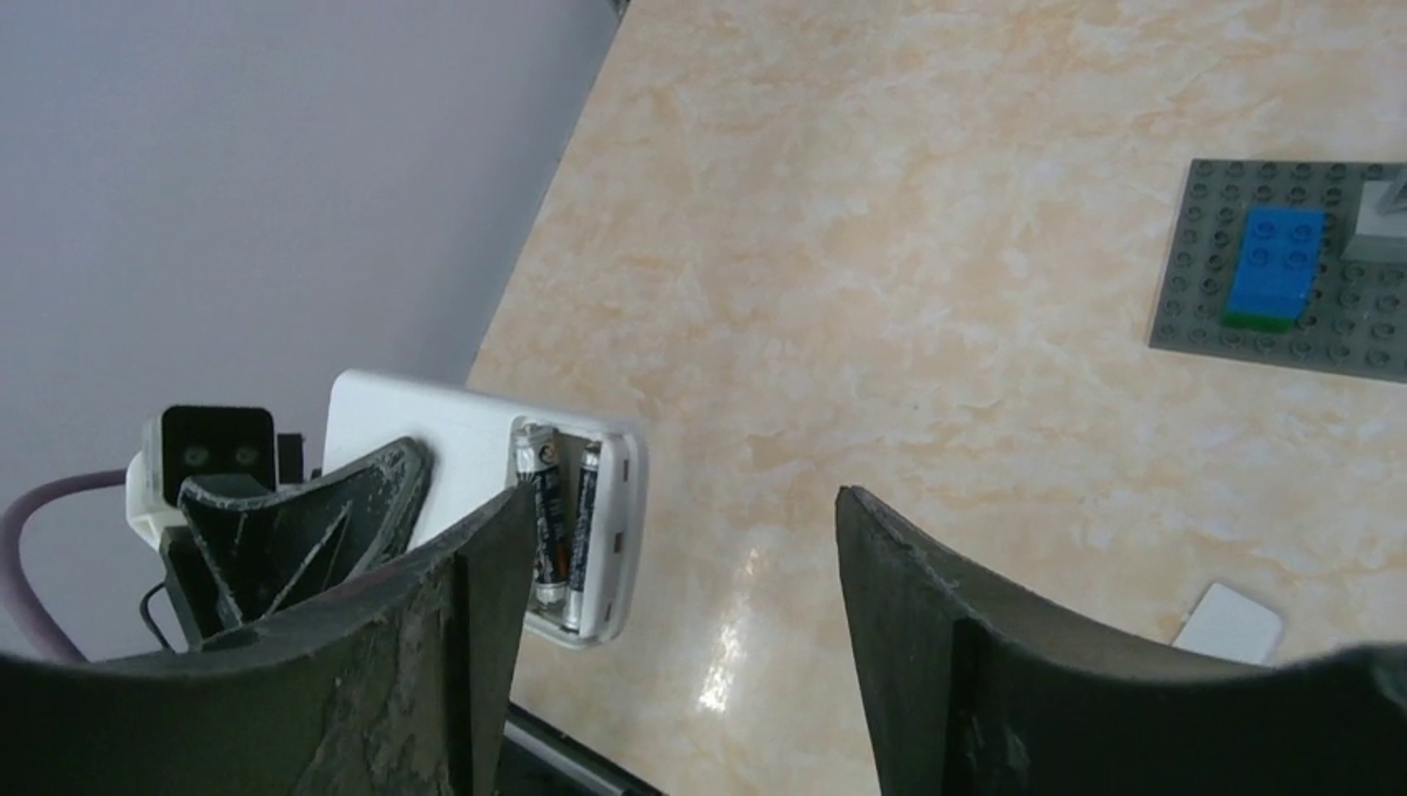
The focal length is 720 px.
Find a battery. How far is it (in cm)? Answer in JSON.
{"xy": [535, 440], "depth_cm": 16.8}
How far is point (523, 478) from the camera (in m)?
0.169
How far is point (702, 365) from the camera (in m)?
0.573
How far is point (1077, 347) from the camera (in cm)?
45.2
